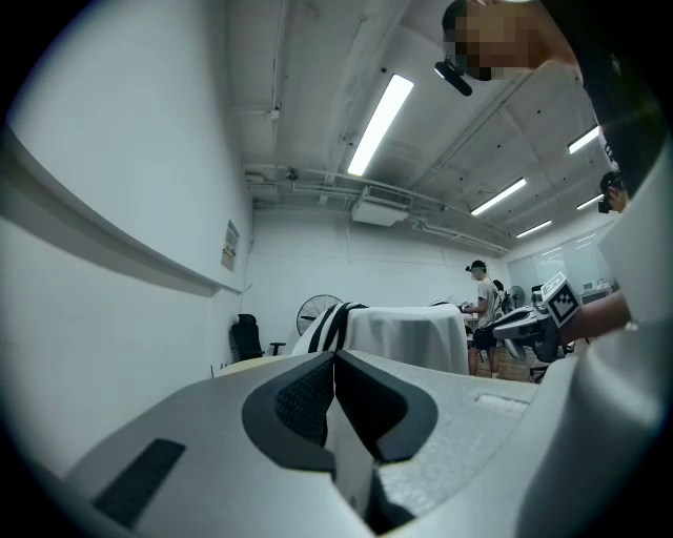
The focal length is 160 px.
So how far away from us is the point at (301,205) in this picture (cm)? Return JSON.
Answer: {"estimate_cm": 281.1}
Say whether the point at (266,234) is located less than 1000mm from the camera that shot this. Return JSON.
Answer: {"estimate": false}
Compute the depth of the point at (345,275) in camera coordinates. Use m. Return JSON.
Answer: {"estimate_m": 2.797}
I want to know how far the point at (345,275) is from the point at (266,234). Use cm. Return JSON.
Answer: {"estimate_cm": 155.0}
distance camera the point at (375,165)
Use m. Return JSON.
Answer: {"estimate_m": 2.353}
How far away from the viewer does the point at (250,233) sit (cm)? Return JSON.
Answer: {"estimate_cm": 248.7}
